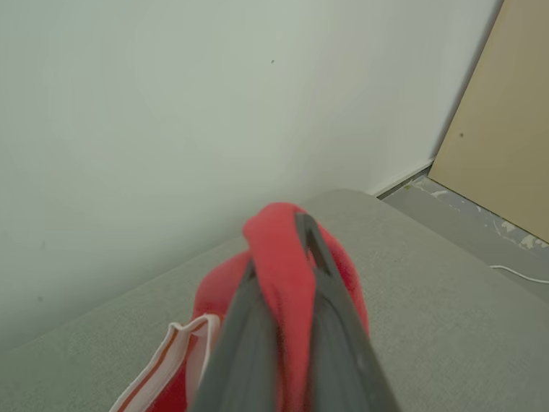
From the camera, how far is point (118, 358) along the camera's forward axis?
349mm

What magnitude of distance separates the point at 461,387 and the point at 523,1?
1.157m

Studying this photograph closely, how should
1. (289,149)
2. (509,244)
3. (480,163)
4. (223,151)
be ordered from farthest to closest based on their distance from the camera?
1. (480,163)
2. (509,244)
3. (289,149)
4. (223,151)

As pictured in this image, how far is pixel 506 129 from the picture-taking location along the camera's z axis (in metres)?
1.164

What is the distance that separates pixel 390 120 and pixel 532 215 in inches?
26.00

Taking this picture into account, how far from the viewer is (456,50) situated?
107.8cm

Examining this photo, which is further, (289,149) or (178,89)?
(289,149)

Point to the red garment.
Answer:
[282,264]

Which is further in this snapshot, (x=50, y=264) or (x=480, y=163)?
(x=480, y=163)

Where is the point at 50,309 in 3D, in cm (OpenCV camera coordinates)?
(-35.8, 16.6, 54.3)

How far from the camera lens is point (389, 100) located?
3.132ft

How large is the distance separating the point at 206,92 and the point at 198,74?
0.033m

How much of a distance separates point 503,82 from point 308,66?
2.696 feet

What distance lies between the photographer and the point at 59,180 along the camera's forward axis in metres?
0.461

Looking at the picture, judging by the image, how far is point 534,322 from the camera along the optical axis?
0.463 metres

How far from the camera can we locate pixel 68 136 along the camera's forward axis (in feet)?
1.449

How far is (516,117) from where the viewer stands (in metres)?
1.126

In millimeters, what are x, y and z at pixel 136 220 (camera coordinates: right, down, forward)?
(-230, 24, 578)
